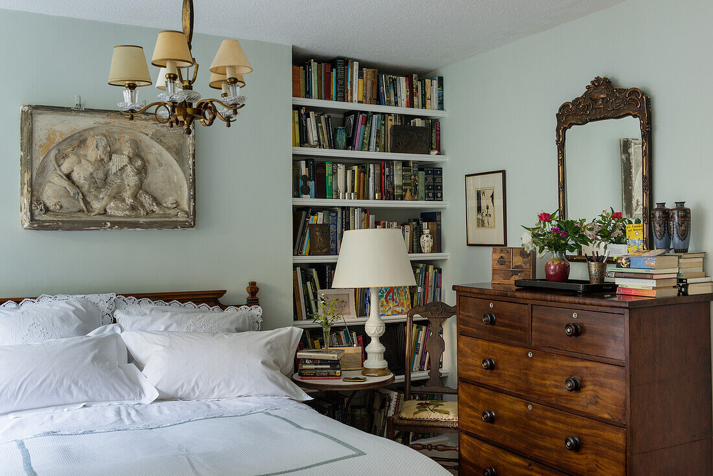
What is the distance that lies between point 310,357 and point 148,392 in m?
0.98

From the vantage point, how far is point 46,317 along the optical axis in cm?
284

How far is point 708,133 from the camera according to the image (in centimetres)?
262

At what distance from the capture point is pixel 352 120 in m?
4.05

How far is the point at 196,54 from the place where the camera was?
3473 mm

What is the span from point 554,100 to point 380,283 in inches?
55.5

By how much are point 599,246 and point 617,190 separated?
0.31 m

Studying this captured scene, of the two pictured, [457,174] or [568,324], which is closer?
[568,324]

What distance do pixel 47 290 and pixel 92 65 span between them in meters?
1.22

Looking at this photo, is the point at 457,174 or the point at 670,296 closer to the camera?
the point at 670,296

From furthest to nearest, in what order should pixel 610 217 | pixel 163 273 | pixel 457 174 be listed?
1. pixel 457 174
2. pixel 163 273
3. pixel 610 217

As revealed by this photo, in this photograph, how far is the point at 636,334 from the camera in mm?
2350

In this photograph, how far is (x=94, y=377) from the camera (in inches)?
102

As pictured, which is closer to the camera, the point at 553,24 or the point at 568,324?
the point at 568,324

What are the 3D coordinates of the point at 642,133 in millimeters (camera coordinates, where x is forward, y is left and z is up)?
(2842, -1346, 489)

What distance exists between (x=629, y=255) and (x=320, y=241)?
76.0 inches

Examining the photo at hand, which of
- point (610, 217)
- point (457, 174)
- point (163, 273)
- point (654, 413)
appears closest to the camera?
point (654, 413)

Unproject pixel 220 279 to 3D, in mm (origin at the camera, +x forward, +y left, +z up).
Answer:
(3557, 803, -246)

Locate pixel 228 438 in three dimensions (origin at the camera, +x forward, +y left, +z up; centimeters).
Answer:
(216, 46, -72)

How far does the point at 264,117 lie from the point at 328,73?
0.58m

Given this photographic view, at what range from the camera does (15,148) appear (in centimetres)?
307

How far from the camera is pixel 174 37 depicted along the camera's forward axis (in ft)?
5.91

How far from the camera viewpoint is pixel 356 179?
405cm
